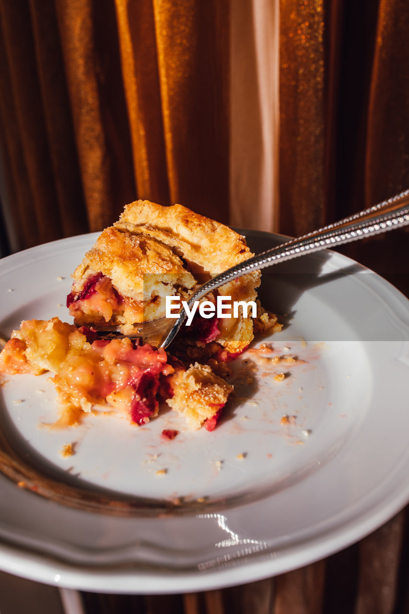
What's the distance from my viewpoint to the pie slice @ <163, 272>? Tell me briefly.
Maybe 394mm.
